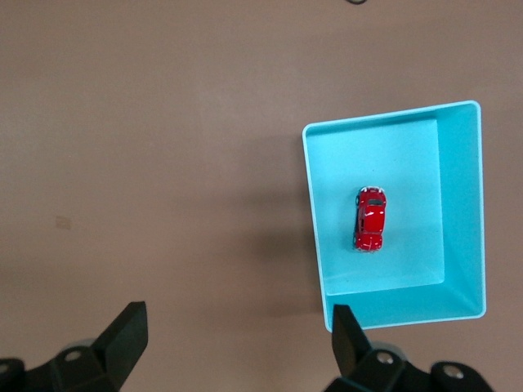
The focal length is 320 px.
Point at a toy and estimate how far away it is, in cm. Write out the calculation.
Pixel: (368, 220)
Edge pixels: (368, 251), (373, 187)
Apparent span = sqrt((373 - 368)^2 + (251 - 187)^2) = 64 px
Actual span: about 10.8 cm
Depth = focal length * actual span / apparent span = 320 * 10.8 / 64 = 54.0 cm
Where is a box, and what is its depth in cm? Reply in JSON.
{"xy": [463, 196], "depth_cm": 48.1}
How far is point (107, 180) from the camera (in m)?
0.565
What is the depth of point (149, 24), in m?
0.518
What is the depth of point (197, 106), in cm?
53.6
